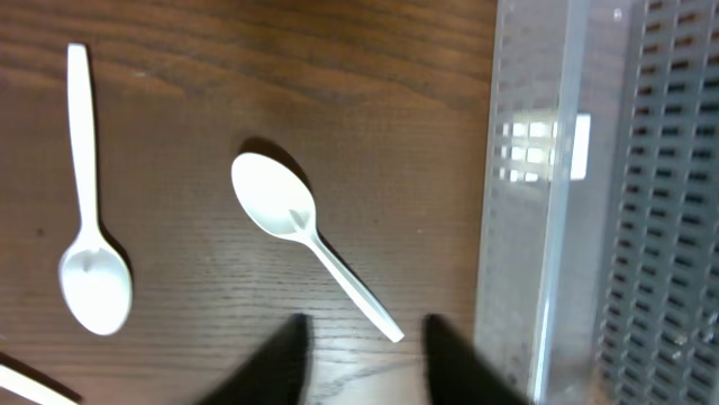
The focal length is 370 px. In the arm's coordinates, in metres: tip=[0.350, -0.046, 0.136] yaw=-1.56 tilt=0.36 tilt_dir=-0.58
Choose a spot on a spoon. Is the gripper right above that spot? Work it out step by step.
Spoon: pixel (273, 192)
Spot straight below the gripper: (315, 220)
Error right in the image ≈ -0.026 m
Error up in the image ≈ 0.019 m
Image right, in the arm's axes = (cos(yaw), sin(yaw)) = (cos(-1.56), sin(-1.56)) = (0.011, -1.000)
Image up, in the arm's axes = (-sin(yaw), cos(yaw)) = (1.000, 0.011)
Move = error right × image right + error up × image up = -0.026 × (0.011, -1.000) + 0.019 × (1.000, 0.011) = (0.019, 0.026) m
Target = tip + move = (0.350, -0.046) + (0.019, 0.026) = (0.369, -0.020) m
Distance to move = √(0.019² + 0.026²) = 0.032 m
Lined up (within 0.02 m)? 0.032 ≥ 0.02, so no
